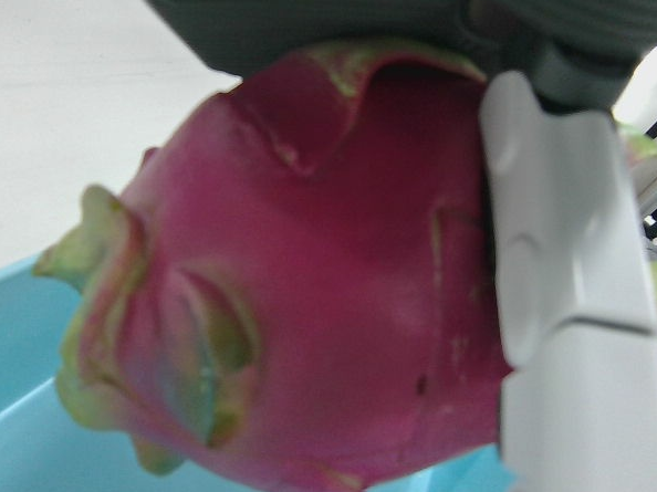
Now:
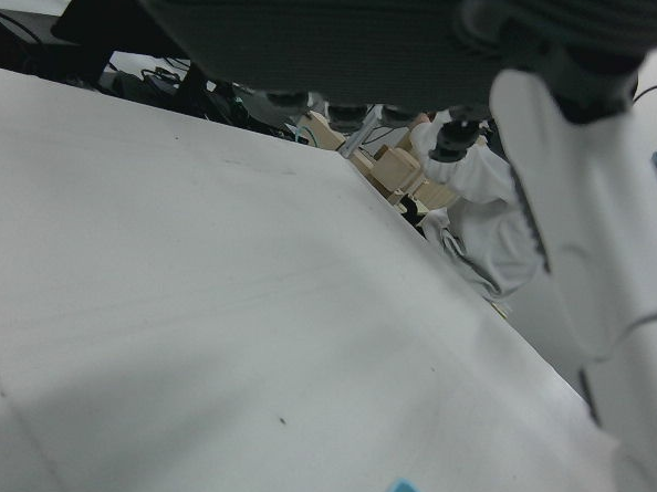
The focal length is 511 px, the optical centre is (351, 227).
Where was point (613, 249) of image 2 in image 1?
moved
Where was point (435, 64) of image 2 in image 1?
moved
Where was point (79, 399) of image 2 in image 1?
out of view
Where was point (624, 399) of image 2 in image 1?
moved
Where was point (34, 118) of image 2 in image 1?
out of view
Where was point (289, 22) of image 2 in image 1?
moved
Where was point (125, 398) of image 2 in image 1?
out of view
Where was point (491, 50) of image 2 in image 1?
on the gripper
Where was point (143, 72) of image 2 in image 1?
out of view
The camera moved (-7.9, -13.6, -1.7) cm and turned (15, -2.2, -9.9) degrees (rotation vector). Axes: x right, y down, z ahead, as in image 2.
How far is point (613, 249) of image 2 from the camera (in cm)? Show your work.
Same point in image 1: it moved, so can't triangulate
Estimated depth ≈ 8.0 cm
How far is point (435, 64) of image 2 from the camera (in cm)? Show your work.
Same point in image 1: it moved, so can't triangulate
Estimated depth ≈ 9.5 cm
